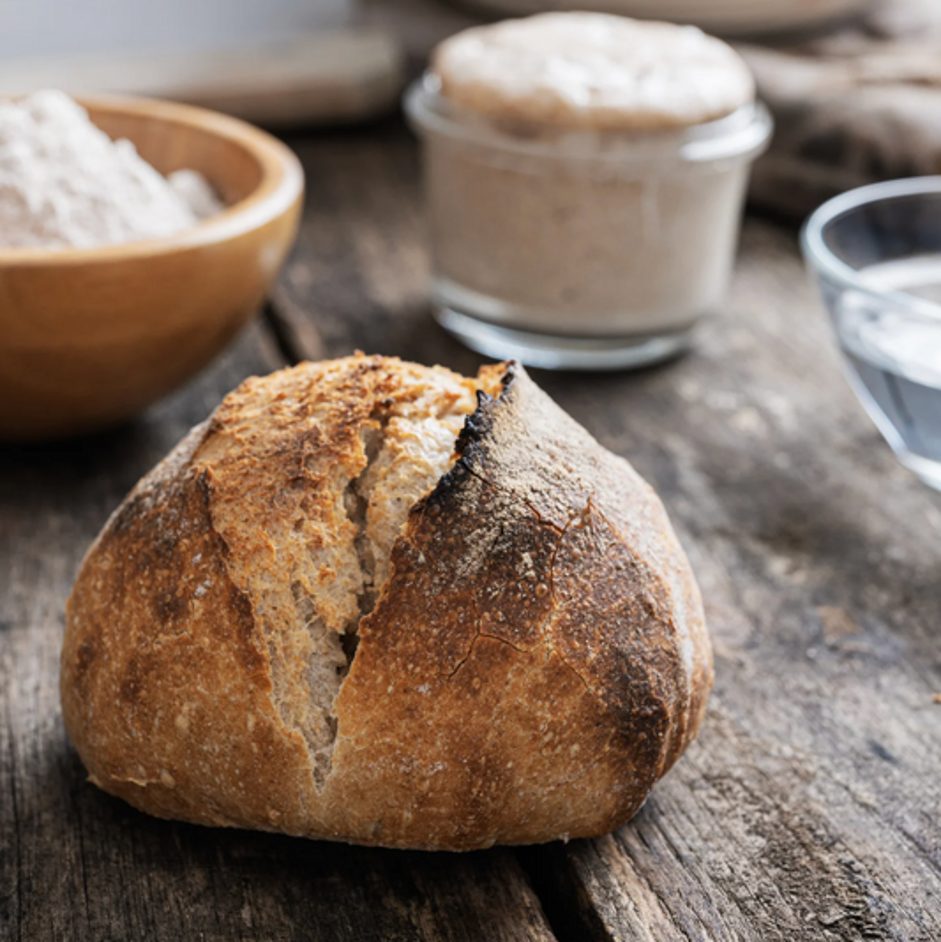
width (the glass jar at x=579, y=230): 10cm.
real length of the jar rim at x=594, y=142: 11cm.
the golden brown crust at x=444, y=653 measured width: 14cm.
